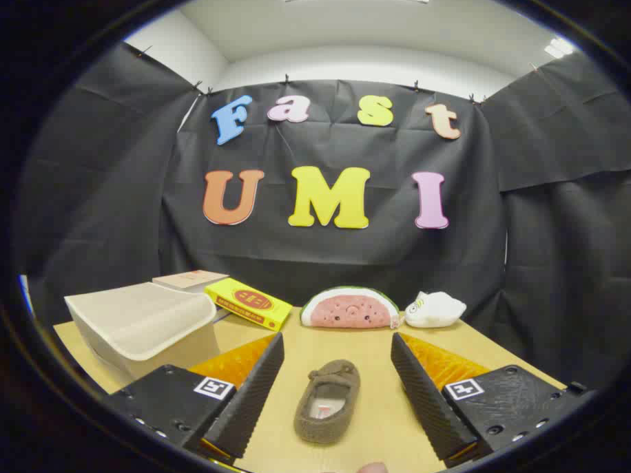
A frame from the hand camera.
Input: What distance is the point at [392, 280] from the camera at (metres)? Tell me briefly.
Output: Approximately 0.92 metres.
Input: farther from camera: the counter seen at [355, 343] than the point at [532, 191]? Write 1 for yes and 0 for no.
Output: 0
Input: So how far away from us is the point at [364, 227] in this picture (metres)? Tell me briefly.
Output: It's about 0.95 metres away.
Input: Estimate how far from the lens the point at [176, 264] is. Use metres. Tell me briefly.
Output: I'd estimate 1.05 metres.
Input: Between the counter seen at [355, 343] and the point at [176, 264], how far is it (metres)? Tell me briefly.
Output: Looks like 1.04 metres.
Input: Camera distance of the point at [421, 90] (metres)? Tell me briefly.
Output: It's 0.94 metres away.
